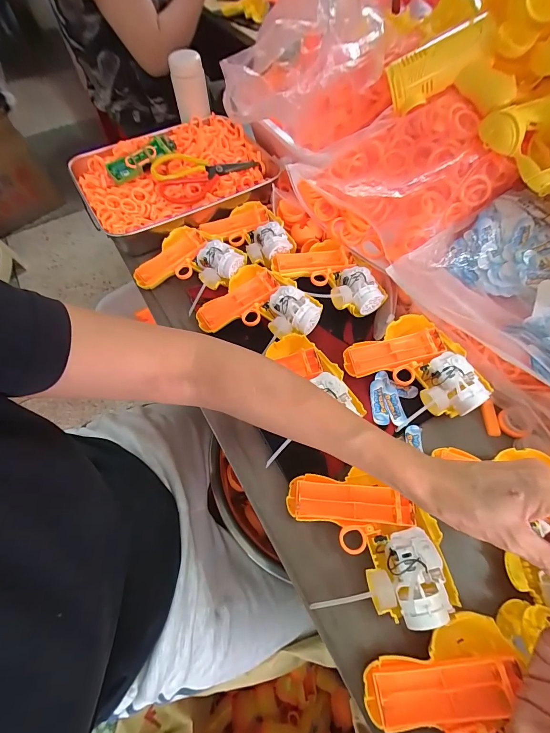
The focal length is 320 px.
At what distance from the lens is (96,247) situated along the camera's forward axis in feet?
5.267

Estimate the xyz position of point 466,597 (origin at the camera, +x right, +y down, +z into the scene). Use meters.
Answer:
(0.179, 0.216, 0.300)

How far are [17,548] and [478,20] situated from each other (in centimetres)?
69.7

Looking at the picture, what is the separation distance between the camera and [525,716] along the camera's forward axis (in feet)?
0.684

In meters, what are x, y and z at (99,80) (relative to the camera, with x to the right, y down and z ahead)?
(-0.512, -0.835, 0.941)

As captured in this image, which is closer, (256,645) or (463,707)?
(463,707)

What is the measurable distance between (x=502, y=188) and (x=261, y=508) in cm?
48.1

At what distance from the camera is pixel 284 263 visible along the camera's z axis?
46.1 cm

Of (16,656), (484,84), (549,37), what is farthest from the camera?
(484,84)

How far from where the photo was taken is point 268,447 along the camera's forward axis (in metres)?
0.364

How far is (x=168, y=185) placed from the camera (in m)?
0.517

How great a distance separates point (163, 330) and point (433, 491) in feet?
0.798

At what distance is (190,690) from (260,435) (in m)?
0.344

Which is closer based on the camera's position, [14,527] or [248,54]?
[14,527]

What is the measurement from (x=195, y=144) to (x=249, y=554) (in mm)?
686

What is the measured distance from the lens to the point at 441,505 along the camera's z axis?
235 mm

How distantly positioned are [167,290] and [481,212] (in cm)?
43.3

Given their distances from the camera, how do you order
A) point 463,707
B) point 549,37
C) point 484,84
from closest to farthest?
point 463,707 → point 549,37 → point 484,84

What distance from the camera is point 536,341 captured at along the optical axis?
355mm

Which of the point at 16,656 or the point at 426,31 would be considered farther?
the point at 426,31

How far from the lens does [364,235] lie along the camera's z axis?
454 mm

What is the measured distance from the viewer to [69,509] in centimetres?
23.6

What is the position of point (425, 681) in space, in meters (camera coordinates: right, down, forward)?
(0.120, 0.251, 0.257)
